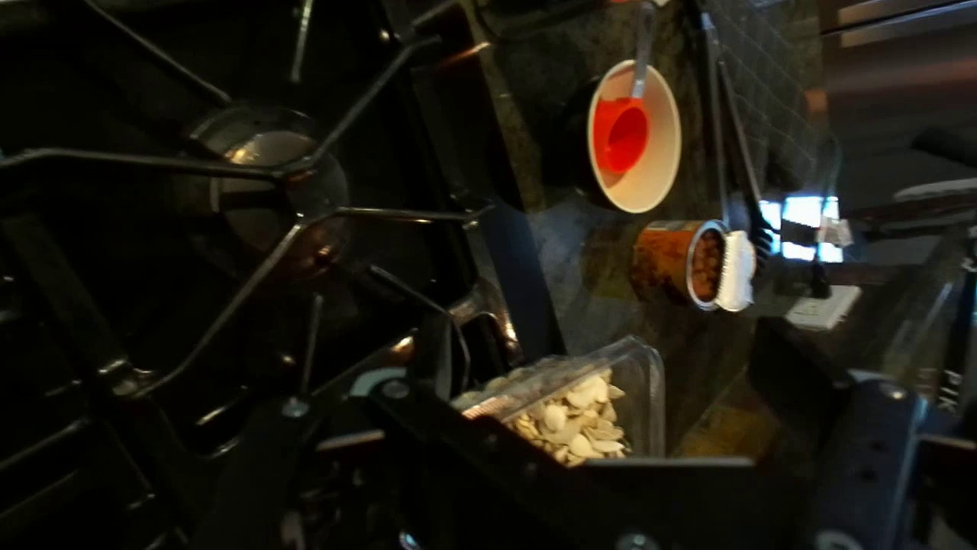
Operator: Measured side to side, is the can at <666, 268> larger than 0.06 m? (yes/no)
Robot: Yes.
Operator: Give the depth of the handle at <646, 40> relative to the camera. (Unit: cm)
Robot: About 41.5 cm.
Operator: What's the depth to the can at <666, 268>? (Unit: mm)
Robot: About 506 mm.
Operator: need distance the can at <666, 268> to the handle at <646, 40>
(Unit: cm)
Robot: About 19.5 cm.
